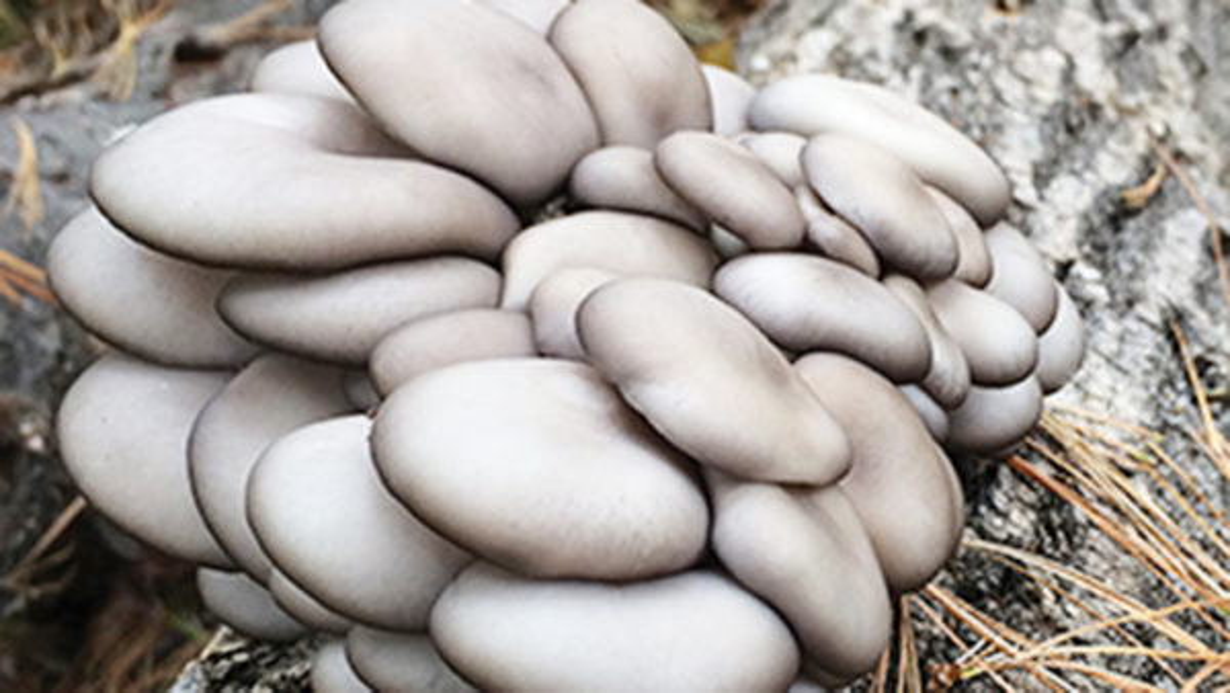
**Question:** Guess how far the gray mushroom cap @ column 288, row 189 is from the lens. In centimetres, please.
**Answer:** It's 30.3 cm away.

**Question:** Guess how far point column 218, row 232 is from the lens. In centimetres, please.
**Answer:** It's 30.1 cm away.

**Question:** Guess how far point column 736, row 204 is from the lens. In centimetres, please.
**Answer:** It's 31.7 cm away.

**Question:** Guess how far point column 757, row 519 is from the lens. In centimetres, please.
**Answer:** It's 27.9 cm away.

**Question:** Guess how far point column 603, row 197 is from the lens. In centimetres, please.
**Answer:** It's 34.1 cm away.

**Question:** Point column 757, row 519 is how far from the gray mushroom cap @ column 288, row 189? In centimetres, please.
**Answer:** That's roughly 10.5 cm.

